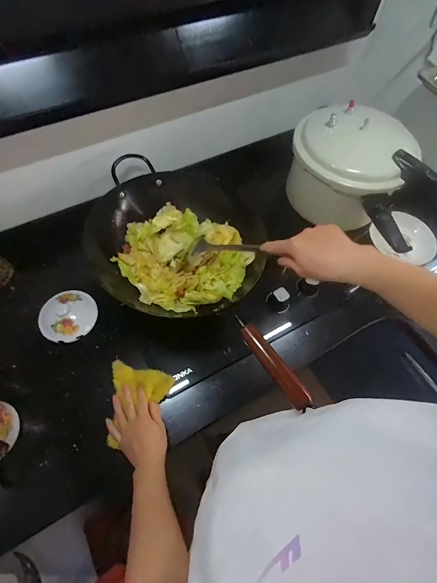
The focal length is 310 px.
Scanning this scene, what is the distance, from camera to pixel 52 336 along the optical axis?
65.7 cm

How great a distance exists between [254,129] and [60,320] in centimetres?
71.5

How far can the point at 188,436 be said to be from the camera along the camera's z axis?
59.5 cm

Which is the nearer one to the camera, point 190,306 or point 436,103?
point 190,306

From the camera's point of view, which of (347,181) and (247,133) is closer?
(347,181)

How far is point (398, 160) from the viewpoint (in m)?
0.59

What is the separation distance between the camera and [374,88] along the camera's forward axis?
2.870ft

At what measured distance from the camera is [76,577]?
0.64m

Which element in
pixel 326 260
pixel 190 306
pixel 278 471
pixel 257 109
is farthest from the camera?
pixel 257 109

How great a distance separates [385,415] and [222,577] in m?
0.20

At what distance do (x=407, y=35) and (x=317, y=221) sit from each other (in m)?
0.46

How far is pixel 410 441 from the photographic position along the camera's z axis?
0.844 ft

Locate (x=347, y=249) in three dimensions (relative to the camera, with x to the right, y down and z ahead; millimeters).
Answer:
(197, -65, 473)

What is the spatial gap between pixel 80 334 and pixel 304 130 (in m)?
0.65

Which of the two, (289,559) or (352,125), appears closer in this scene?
(289,559)

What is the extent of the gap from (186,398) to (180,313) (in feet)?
0.60

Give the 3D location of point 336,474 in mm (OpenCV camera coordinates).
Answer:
(99, 154, 261)

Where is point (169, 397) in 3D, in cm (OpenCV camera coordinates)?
(-9.9, 21.5, 62.9)

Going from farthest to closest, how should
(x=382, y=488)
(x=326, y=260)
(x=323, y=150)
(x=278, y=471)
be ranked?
(x=323, y=150) > (x=326, y=260) > (x=278, y=471) > (x=382, y=488)

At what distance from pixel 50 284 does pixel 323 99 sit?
0.87m

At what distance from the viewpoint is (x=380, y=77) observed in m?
0.84

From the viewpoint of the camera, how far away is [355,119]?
64.9cm

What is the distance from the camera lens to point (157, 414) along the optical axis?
59.6cm
